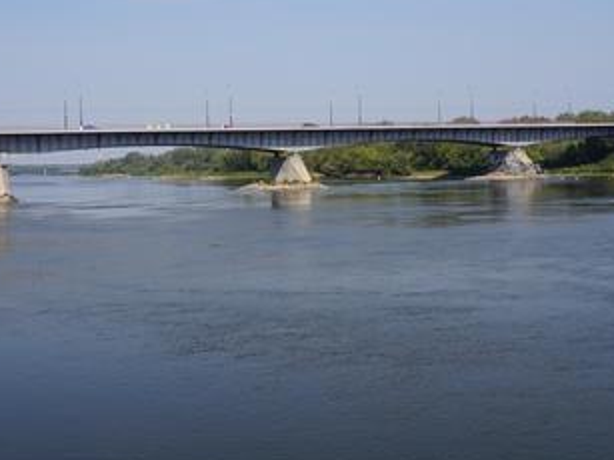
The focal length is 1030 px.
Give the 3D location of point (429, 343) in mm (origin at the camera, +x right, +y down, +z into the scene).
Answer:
(2975, 2757, 25308)

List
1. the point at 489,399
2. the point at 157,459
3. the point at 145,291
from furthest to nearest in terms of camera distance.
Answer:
the point at 145,291
the point at 489,399
the point at 157,459

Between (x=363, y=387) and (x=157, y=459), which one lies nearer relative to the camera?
(x=157, y=459)

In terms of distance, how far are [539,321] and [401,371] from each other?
727 cm

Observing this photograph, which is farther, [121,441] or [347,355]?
[347,355]

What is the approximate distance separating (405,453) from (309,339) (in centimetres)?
970

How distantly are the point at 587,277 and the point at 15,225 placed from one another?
161 feet

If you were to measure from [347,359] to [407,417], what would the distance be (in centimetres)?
514

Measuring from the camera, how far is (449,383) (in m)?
21.0

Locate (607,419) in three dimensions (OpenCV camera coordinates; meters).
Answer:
(5.21, 3.28, 18.14)

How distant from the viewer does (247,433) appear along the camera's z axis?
17800 millimetres

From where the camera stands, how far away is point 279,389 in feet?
68.0

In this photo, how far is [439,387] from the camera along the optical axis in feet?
67.8

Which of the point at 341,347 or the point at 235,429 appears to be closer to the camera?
the point at 235,429

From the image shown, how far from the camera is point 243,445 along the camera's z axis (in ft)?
56.0

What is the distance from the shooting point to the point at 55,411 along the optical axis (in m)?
19.4

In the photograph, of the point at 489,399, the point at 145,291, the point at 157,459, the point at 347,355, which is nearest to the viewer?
the point at 157,459

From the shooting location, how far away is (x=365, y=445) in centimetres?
1699

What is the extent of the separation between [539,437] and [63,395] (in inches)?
370

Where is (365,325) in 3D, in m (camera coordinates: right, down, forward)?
(1.57, 2.58, 28.08)

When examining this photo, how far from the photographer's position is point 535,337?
25718 millimetres

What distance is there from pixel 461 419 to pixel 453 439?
1206 mm

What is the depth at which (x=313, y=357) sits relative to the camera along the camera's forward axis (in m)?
23.9
